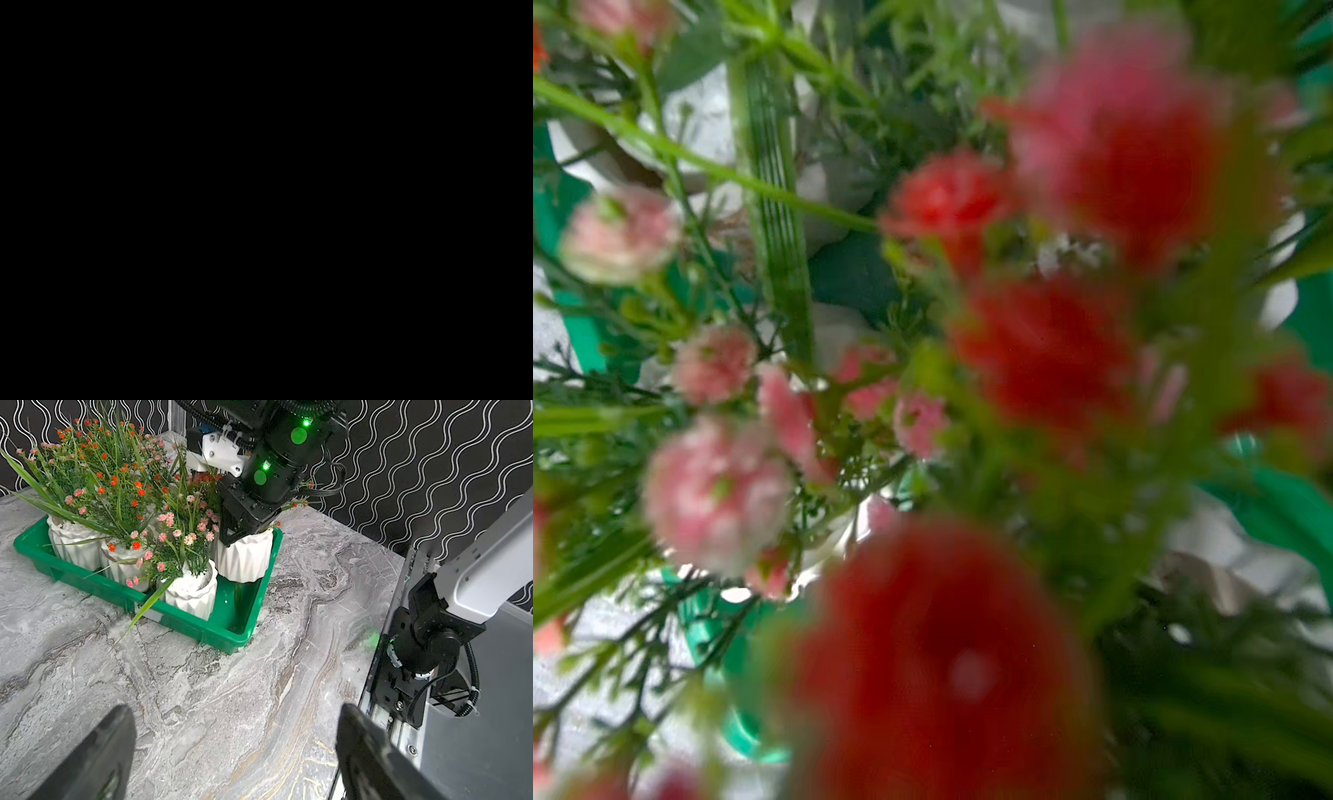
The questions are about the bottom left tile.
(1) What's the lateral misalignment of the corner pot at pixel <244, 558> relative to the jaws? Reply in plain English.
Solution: It's 1.0 cm right.
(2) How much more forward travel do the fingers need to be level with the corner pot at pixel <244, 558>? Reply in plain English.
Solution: Approx. 30.9 cm.
